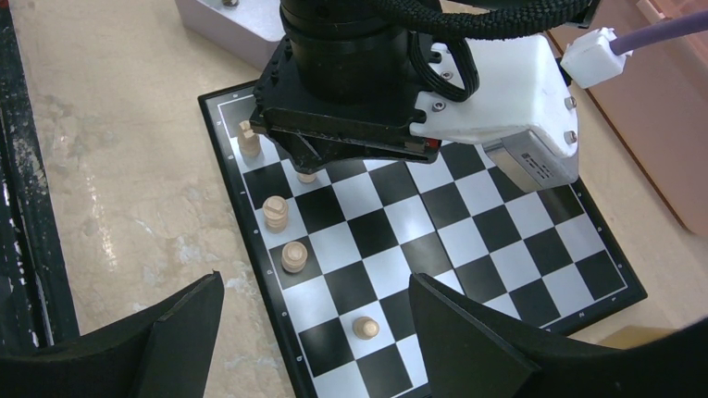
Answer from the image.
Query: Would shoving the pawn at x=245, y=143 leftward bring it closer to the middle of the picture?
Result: no
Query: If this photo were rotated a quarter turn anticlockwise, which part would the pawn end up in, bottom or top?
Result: bottom
